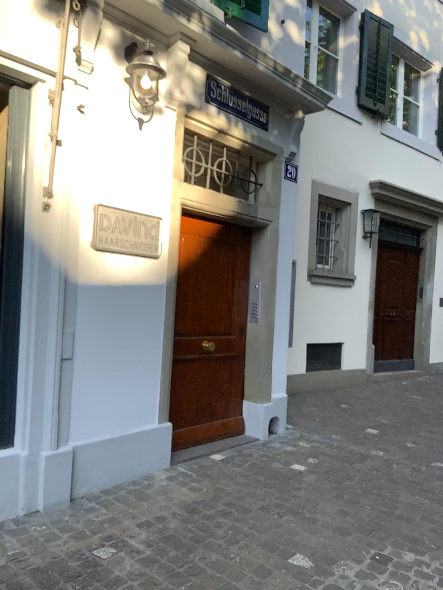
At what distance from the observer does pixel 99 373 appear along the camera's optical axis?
308 cm

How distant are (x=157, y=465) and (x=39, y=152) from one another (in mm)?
2145

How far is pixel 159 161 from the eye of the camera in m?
3.43

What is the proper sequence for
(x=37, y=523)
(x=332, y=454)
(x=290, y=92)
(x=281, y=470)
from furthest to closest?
(x=290, y=92), (x=332, y=454), (x=281, y=470), (x=37, y=523)

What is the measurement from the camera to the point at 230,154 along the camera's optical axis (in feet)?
14.0

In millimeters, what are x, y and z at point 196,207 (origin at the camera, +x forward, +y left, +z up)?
(3883, 192, 639)

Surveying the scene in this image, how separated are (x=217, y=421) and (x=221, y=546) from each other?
1.84 meters

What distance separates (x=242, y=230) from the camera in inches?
172

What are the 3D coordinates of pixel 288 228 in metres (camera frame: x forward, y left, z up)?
(4.52, -0.62, 0.55)

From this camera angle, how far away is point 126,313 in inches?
128

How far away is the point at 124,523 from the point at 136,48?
112 inches

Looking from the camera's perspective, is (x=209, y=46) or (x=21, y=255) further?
(x=209, y=46)

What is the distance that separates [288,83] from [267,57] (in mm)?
303

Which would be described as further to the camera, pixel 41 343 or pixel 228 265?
pixel 228 265

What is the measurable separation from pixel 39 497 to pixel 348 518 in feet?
5.62

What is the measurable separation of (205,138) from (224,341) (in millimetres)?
1692

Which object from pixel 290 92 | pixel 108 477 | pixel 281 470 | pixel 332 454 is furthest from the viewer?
pixel 290 92

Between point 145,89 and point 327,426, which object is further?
point 327,426

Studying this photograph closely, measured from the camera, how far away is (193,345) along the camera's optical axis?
401cm

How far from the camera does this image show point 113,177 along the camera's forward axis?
311 cm

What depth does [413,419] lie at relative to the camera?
15.3ft

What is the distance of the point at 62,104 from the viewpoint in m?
2.82

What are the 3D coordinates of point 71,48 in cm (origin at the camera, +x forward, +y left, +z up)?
(285, 86, 139)
